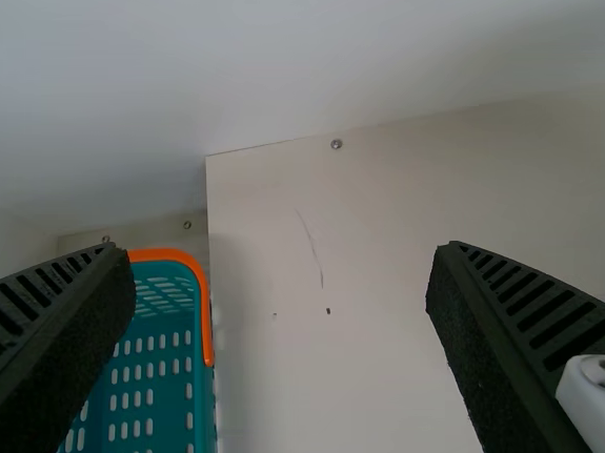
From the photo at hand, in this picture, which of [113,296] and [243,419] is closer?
[113,296]

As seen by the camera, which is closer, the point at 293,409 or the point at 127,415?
the point at 293,409

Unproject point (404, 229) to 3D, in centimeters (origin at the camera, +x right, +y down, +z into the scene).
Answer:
(11.6, 0.3, 46.7)

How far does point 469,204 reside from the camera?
46.7 centimetres

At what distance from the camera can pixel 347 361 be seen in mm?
421

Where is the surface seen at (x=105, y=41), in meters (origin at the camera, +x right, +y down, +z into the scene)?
(-0.179, -0.169, 0.370)

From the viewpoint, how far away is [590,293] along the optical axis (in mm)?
413

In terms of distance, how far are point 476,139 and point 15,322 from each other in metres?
0.51

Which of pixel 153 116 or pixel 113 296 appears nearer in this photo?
pixel 113 296

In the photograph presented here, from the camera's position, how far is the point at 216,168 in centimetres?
53.7

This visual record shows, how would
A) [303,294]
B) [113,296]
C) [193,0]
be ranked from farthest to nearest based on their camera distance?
[303,294] → [193,0] → [113,296]

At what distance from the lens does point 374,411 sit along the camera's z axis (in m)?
0.40

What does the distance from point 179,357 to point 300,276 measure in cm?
25.2

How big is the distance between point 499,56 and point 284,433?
1.506 feet

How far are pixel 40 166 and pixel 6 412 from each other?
550mm

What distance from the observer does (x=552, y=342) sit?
7.5 centimetres

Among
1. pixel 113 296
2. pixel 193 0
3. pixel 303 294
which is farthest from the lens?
pixel 303 294

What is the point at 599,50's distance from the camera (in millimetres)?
454

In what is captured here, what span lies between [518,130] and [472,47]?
129 mm

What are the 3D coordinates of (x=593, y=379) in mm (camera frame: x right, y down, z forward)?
(44, 23, 61)

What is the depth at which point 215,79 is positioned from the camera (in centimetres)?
42.7

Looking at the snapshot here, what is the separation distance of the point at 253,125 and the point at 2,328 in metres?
0.45

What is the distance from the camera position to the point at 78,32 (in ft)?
1.18
